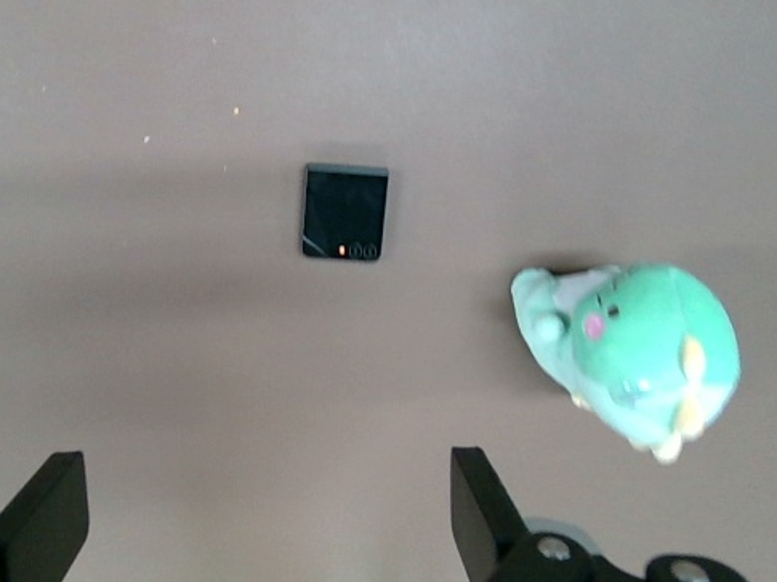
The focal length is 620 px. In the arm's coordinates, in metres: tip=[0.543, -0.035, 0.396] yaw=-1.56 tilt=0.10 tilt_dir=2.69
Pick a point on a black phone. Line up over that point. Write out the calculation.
Black phone: pixel (343, 212)
Spot straight below the gripper: (312, 212)
Gap right in the image: about 0.028 m
Gap up in the image: about 0.000 m
Image right, in the arm's axes = (cos(yaw), sin(yaw)) = (cos(-1.56), sin(-1.56)) = (0.011, -1.000)
Image up, in the arm's axes = (-sin(yaw), cos(yaw)) = (1.000, 0.011)
Move = gap right * image right + gap up * image up = 0.028 * (0.011, -1.000) + 0.000 * (1.000, 0.011) = (0.000, -0.028) m
New position = tip + move = (0.543, -0.035) + (0.000, -0.028) = (0.543, -0.063) m
Distance to move = sqrt(0.000^2 + (-0.028)^2) = 0.028 m
Lined up before moving (within 0.02 m)? 0.028 >= 0.02, so no
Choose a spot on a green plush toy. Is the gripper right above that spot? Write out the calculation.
Green plush toy: pixel (635, 353)
Spot straight below the gripper: (312, 212)
Gap right in the image: about 0.216 m
Gap up in the image: about -0.069 m
Image right, in the arm's axes = (cos(yaw), sin(yaw)) = (cos(-1.56), sin(-1.56)) = (0.011, -1.000)
Image up, in the arm's axes = (-sin(yaw), cos(yaw)) = (1.000, 0.011)
Move = gap right * image right + gap up * image up = 0.216 * (0.011, -1.000) + (-0.069) * (1.000, 0.011) = (-0.067, -0.217) m
New position = tip + move = (0.543, -0.035) + (-0.067, -0.217) = (0.476, -0.252) m
Distance to move = sqrt((-0.067)^2 + (-0.217)^2) = 0.227 m
Lined up (within 0.02 m)? 0.227 >= 0.02, so no
